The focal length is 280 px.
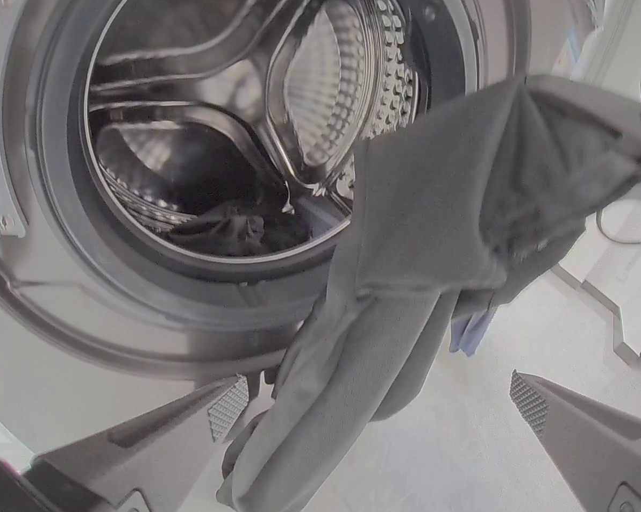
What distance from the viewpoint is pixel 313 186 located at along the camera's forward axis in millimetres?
552

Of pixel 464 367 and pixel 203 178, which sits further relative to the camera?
pixel 464 367

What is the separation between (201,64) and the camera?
0.317 m

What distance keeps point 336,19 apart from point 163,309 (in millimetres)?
467

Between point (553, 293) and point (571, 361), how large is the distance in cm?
77.2

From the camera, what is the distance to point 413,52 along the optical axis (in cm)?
20.8

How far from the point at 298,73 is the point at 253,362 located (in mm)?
415

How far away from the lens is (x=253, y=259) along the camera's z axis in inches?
12.29

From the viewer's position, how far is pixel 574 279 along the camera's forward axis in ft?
5.285

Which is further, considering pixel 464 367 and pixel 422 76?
pixel 464 367

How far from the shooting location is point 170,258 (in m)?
0.242

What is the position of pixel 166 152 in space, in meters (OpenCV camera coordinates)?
(-0.245, -0.155, 0.401)

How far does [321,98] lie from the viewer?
0.443m

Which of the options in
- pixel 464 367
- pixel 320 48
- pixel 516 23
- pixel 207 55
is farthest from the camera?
pixel 464 367

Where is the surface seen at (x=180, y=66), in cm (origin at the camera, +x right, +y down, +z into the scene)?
(-19.5, -24.4, 31.0)

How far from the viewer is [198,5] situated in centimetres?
27.2

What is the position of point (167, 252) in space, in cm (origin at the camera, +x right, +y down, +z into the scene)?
(-13.9, -0.2, 24.3)

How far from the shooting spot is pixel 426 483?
341mm

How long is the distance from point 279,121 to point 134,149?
22.9cm

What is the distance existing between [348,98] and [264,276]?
1.152ft

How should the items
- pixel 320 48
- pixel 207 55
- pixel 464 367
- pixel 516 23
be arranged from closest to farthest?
pixel 516 23
pixel 207 55
pixel 320 48
pixel 464 367

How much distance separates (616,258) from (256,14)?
2.617 metres
